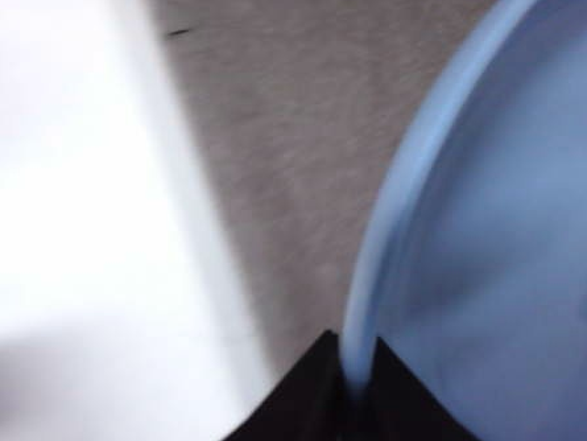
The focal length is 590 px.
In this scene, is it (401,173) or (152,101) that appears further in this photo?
(152,101)

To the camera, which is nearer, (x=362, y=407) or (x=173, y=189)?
(x=362, y=407)

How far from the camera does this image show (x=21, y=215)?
0.247m

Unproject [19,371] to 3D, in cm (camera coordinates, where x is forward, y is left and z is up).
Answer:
(24.2, 10.5, -5.8)

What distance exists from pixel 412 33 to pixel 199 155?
10.5cm

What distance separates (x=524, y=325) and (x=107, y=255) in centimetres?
16.1

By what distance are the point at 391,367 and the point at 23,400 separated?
189 millimetres

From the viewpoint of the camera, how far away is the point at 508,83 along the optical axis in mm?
142

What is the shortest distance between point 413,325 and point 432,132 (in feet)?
0.209

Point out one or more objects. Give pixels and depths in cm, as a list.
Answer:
- blue plate (573,238): 16.8 cm

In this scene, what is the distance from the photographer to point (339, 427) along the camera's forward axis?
105 millimetres

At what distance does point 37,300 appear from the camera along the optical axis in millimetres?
244

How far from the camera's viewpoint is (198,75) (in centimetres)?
25.3

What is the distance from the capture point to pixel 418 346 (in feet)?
0.497

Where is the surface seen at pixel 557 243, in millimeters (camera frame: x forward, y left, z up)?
(167, -76, -7)

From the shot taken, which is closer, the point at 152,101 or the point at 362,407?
the point at 362,407

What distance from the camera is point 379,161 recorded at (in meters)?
0.250

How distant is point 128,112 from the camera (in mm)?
251
